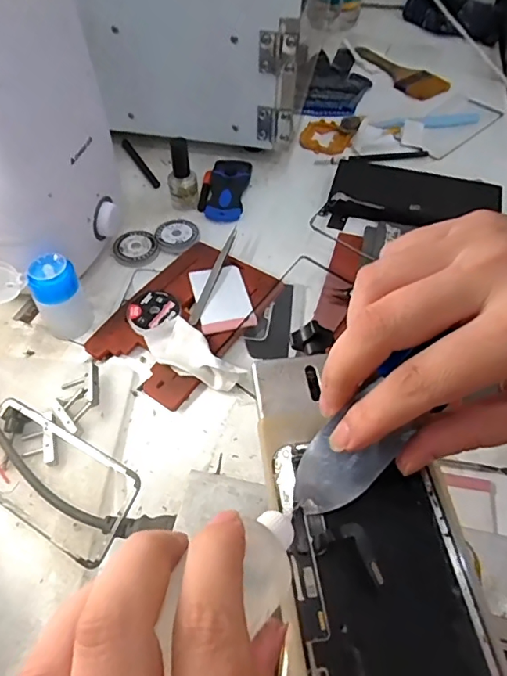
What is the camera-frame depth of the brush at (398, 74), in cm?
74.7
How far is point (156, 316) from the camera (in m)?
0.463
